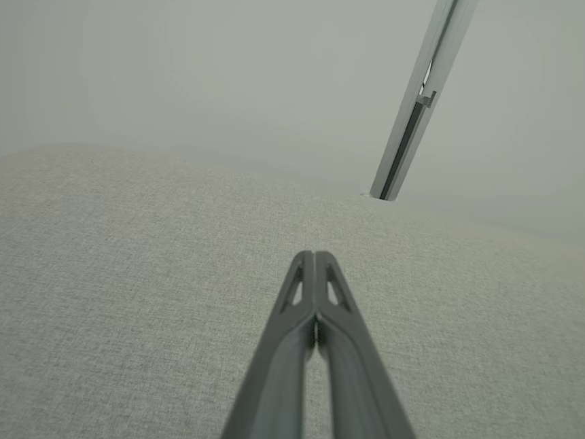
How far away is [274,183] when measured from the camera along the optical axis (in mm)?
468

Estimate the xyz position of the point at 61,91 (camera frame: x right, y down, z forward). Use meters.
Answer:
(-0.502, -0.279, 0.767)

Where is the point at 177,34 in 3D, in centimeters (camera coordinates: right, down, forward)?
(-22.8, -37.0, 69.6)

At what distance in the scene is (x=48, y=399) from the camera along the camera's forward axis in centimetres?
17.5

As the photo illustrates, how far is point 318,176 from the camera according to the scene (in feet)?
2.690

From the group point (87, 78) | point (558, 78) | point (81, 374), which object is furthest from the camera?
point (87, 78)

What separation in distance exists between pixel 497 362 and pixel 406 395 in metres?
0.090

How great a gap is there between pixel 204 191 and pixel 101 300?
186mm

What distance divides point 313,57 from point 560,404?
2.260 feet

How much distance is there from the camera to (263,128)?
0.778 metres

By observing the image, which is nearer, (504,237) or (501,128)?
(504,237)

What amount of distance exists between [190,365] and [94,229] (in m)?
0.163

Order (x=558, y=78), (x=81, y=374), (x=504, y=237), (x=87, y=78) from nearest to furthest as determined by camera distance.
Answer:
(x=81, y=374)
(x=504, y=237)
(x=558, y=78)
(x=87, y=78)

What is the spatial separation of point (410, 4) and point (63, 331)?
29.32 inches

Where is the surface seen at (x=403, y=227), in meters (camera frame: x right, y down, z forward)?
(0.139, 0.010, 0.408)

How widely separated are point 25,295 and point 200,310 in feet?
0.367

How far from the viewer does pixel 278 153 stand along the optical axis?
2.636 feet

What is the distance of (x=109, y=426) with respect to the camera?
16.9 cm

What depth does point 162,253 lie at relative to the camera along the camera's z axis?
281mm

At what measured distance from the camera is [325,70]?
2.322ft

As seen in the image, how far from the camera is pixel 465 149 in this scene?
2.466ft

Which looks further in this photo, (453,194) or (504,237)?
(453,194)
